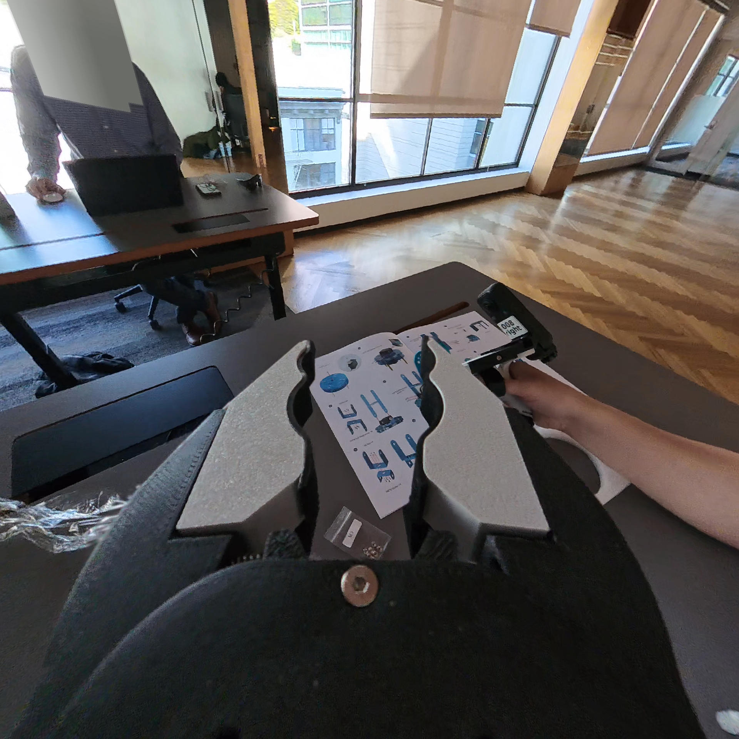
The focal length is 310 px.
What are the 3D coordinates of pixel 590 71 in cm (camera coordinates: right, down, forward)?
(312.0, -420.7, 437.5)

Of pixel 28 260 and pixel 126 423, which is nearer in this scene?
pixel 126 423

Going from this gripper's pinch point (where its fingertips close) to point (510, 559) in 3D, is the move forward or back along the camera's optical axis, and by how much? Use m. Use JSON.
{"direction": "back", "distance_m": 0.096}

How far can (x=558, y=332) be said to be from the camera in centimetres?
65.5

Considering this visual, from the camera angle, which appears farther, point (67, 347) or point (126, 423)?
point (67, 347)

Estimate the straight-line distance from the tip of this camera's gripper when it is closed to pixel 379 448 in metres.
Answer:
0.299

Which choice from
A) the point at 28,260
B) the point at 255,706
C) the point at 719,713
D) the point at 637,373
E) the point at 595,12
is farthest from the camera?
the point at 595,12

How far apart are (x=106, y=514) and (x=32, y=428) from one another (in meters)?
0.198

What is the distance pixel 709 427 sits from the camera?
1.624 feet

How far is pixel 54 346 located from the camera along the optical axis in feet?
6.584

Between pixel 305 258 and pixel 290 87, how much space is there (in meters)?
1.534

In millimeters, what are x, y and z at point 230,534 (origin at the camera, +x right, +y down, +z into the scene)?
(-28, 33, 62)

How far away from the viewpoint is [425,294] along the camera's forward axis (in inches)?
29.00

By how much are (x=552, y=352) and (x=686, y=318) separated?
353.6 cm

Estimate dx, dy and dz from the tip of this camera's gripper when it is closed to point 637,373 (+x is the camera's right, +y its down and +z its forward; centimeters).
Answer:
(49.8, 2.3, 42.4)

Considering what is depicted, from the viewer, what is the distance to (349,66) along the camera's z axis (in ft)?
10.040

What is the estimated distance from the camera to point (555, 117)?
487.5cm

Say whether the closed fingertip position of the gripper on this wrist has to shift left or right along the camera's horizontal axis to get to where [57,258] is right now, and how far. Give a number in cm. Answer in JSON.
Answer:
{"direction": "left", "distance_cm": 89.3}

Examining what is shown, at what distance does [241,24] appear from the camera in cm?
198.7

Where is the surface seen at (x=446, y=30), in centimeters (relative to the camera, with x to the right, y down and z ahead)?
(82.9, -365.7, 334.9)

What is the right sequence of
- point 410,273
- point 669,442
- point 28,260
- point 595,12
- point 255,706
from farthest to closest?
point 595,12
point 410,273
point 28,260
point 669,442
point 255,706

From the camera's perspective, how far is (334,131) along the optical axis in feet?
11.031

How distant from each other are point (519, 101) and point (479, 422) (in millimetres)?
6637

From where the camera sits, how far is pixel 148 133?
4.598ft

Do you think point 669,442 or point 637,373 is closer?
point 669,442

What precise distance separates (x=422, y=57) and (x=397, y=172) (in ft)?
3.599

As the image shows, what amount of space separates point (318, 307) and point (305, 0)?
3541 mm
